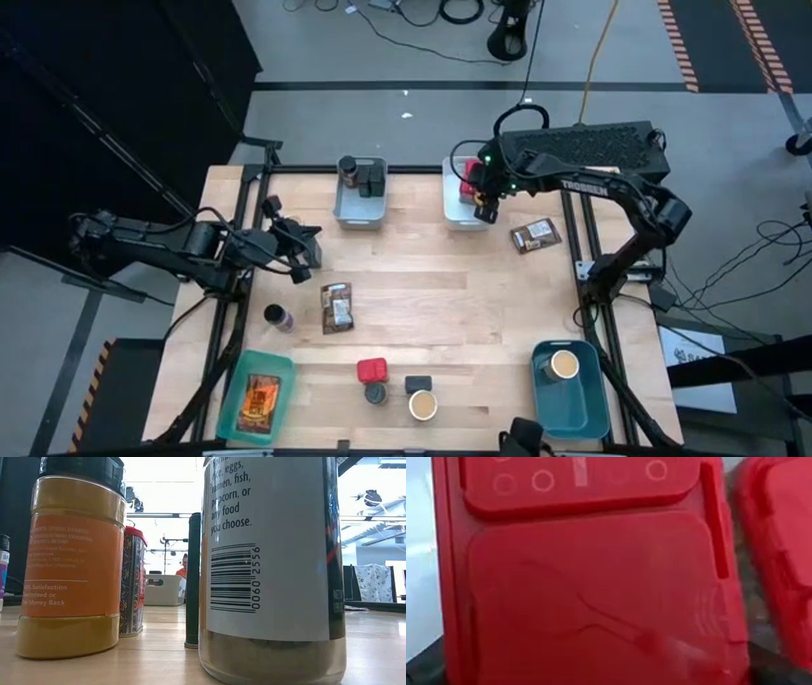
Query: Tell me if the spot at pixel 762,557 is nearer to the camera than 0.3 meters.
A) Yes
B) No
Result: A)
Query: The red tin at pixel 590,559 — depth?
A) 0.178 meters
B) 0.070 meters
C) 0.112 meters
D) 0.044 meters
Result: B)
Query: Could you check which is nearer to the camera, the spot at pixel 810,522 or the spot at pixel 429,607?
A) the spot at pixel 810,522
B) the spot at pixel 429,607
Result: A)
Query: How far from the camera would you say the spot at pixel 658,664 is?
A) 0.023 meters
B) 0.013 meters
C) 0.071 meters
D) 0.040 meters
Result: C)
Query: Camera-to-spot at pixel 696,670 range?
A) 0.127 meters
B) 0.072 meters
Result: B)
